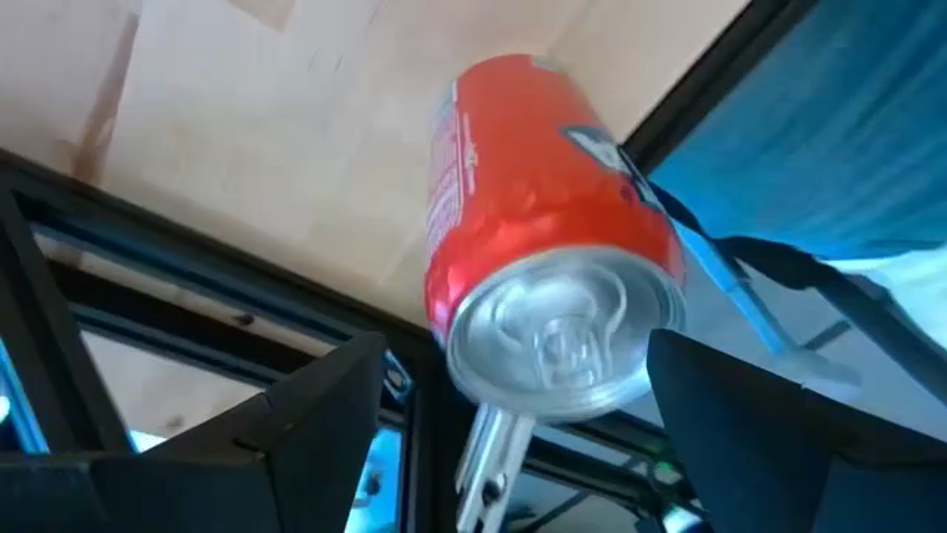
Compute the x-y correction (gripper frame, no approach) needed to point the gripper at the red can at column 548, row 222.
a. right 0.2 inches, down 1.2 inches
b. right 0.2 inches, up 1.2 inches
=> b. right 0.2 inches, up 1.2 inches
